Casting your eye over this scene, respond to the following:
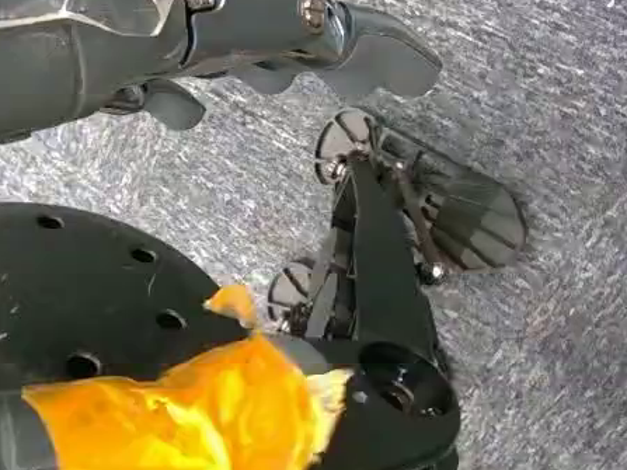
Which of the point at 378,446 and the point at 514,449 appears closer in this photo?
the point at 378,446

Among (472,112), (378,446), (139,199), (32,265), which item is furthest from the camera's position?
(139,199)

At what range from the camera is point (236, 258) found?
0.767 m

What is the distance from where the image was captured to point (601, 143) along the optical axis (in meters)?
0.546

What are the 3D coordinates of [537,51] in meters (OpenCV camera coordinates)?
(0.202, -0.166, 0.552)

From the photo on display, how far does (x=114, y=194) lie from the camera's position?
2.750ft

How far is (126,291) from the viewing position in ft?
0.558

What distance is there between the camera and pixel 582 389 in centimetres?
60.2

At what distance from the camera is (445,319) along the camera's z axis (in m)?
0.653

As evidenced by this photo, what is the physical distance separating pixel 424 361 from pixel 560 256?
341mm

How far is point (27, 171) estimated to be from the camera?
2.982 feet

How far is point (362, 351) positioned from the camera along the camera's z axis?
11.19 inches

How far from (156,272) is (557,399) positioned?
544 millimetres

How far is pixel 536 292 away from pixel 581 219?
8.4cm

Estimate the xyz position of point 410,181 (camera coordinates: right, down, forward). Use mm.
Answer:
(89, -50, 564)

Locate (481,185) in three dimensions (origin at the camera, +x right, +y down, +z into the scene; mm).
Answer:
(161, -47, 589)

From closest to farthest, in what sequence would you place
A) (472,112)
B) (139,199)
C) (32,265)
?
1. (32,265)
2. (472,112)
3. (139,199)

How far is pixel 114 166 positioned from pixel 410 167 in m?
0.441

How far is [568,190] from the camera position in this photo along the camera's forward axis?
56.7cm

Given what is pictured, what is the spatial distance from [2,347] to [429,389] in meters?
0.201

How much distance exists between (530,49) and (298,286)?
352mm

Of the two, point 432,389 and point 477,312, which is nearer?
point 432,389

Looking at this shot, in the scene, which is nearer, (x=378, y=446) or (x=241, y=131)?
(x=378, y=446)
